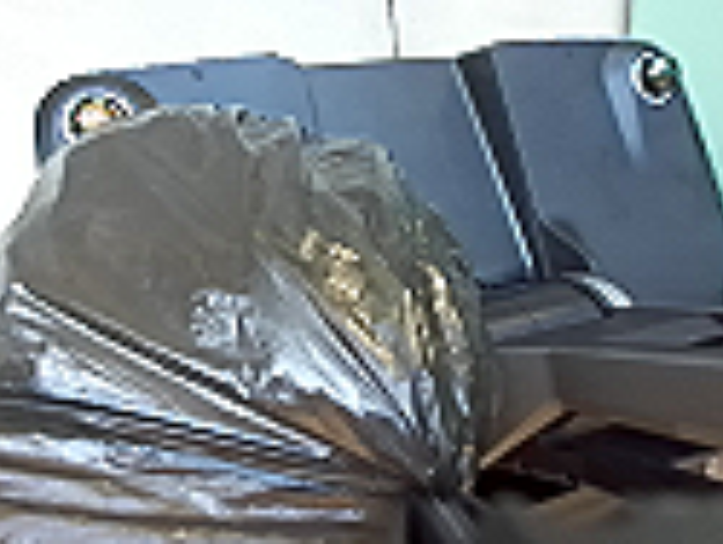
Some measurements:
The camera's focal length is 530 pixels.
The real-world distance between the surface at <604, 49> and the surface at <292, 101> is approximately 34.9 cm.
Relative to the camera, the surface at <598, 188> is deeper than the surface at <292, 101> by 7.0 cm.
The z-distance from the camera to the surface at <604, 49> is 57.3 cm.
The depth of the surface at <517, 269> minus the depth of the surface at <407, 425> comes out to 38.5 cm.
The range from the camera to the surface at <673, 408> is 20.5 cm.
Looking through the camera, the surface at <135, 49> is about 68.4 cm away.
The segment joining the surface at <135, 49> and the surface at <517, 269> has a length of 56.4 cm.
